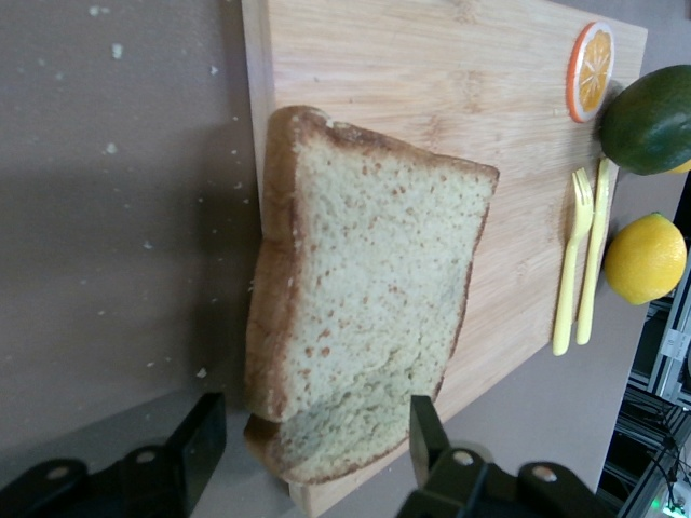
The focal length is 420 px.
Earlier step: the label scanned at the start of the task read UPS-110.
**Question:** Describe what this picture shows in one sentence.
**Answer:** Slices of bread lie on a wooden cutting board beside a yellow fork and knife, a citrus slice, a lemon and a dark green fruit, with black gripper fingers at the bottom edge.

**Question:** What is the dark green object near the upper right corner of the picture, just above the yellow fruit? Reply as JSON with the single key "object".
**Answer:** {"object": "avocado"}

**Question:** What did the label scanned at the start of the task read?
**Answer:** UPS-110

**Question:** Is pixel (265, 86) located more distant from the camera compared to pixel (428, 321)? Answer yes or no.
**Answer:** No.

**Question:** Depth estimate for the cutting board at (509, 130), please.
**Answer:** ~22.6 cm.

